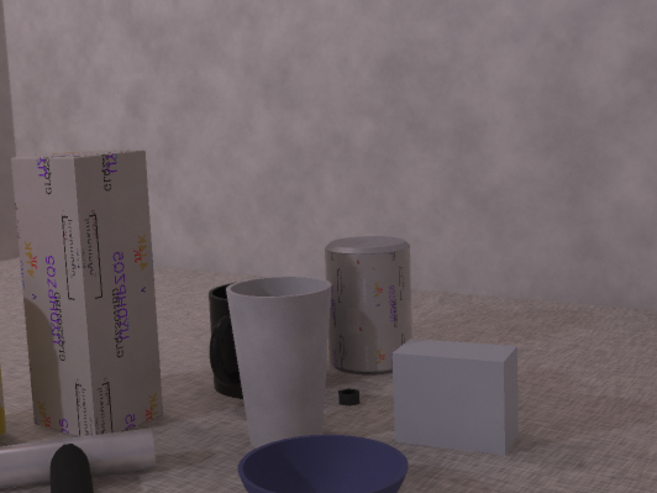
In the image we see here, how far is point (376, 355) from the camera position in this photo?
831 mm

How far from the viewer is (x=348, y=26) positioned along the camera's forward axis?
1.177 meters

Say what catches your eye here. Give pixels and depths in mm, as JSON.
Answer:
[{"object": "block", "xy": [456, 396], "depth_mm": 657}, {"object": "bowl", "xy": [322, 477], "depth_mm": 595}, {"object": "cup", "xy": [282, 353], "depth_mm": 647}, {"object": "box", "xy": [88, 289], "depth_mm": 678}]

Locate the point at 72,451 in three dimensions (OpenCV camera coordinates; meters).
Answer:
(-0.162, 0.130, 0.605)

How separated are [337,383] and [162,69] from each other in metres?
0.685

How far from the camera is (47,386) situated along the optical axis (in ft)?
2.354

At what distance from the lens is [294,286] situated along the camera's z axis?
0.705m

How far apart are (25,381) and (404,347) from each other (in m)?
0.367

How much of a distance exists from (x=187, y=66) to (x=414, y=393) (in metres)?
0.782

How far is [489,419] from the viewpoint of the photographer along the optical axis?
65.1 cm

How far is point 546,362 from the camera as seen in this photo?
85.9 centimetres

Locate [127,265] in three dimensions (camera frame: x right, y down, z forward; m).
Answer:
(-0.148, 0.014, 0.707)

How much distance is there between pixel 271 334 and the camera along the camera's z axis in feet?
2.111

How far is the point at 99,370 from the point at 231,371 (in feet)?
0.416

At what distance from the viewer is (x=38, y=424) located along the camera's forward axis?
73.2cm
